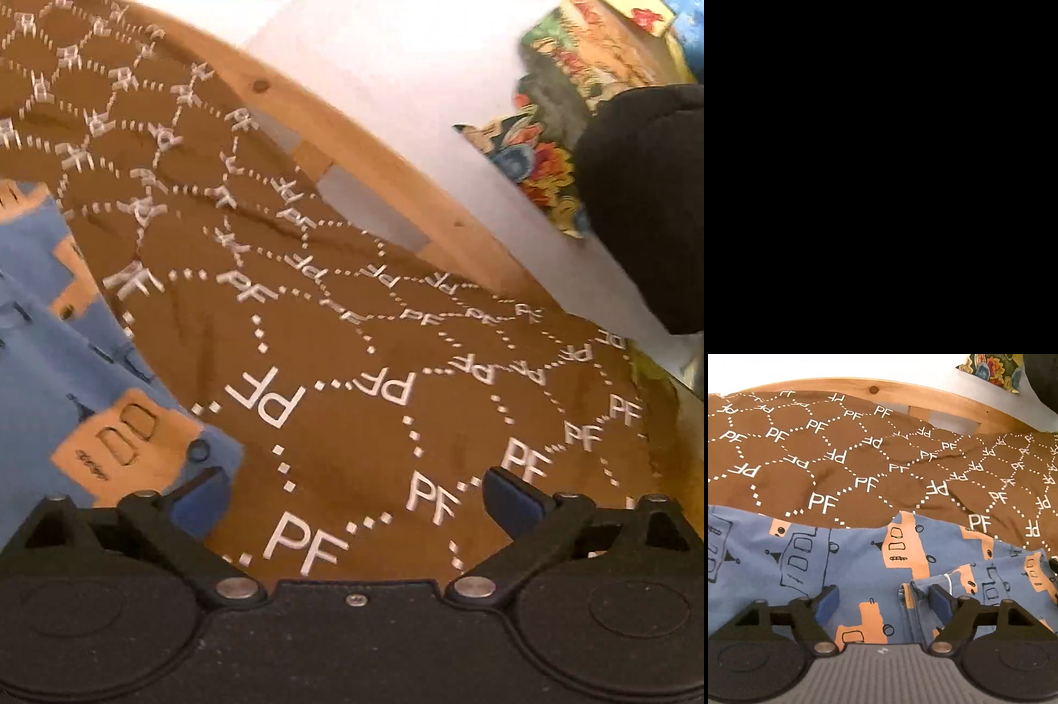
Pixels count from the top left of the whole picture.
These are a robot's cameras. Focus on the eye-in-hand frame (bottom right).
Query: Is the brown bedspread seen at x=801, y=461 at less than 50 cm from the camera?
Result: Yes.
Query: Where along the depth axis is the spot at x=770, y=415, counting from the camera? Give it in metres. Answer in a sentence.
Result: The spot at x=770, y=415 appears at a camera distance of 0.249 m.
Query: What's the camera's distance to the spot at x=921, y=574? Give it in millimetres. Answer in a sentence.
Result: The range from the camera to the spot at x=921, y=574 is 179 mm.
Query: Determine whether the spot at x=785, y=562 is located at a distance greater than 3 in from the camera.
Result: Yes.
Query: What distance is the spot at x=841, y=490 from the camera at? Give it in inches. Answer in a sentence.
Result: The camera sees the spot at x=841, y=490 at a depth of 9.5 in.
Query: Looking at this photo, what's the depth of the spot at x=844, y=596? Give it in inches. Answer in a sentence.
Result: Looking through the camera, the spot at x=844, y=596 is about 6.1 in away.
